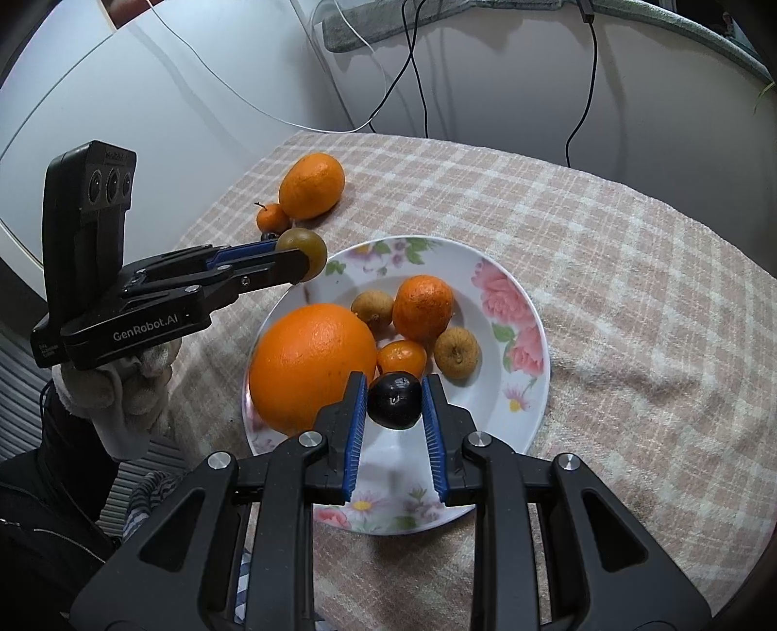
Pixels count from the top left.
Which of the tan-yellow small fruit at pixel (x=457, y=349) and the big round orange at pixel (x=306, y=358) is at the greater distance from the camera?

the tan-yellow small fruit

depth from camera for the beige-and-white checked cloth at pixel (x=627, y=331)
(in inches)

5.8in

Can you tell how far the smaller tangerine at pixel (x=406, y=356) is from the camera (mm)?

161mm

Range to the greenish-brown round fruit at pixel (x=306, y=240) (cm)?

16.6cm

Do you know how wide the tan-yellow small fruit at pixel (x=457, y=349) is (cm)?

2.5cm

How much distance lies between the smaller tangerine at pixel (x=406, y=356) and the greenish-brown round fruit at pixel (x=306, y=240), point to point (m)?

0.087m

